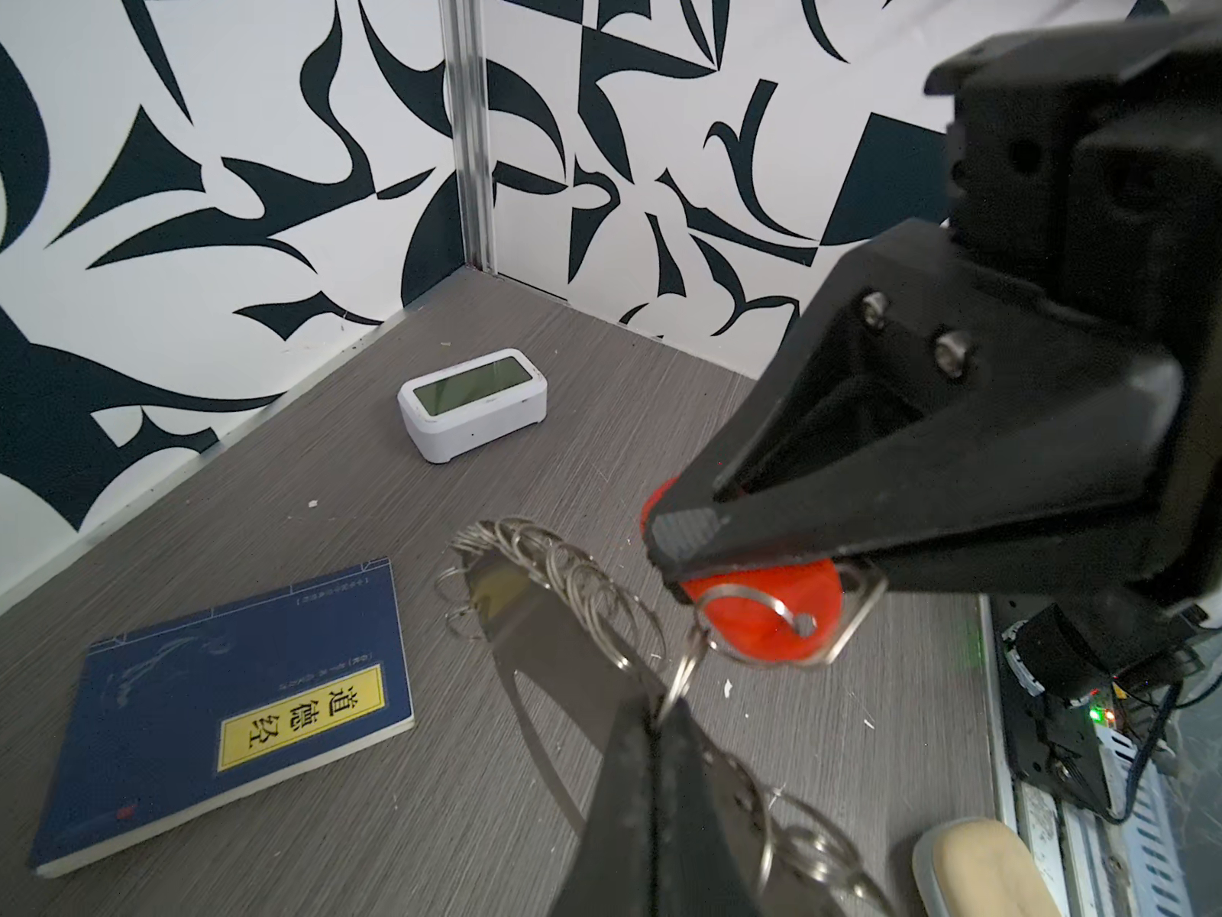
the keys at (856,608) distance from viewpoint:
88 millimeters
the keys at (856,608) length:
29 millimeters
